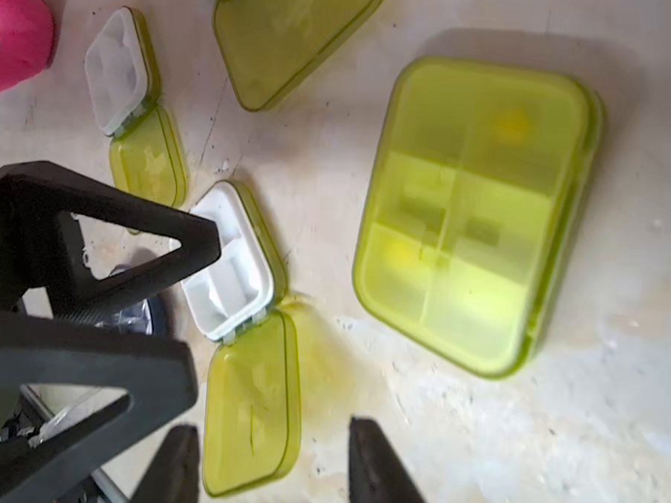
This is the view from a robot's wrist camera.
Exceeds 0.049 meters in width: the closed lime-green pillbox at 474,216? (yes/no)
Yes.

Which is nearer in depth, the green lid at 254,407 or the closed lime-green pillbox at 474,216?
closed lime-green pillbox

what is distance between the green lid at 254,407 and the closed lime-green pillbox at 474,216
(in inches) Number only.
5.3

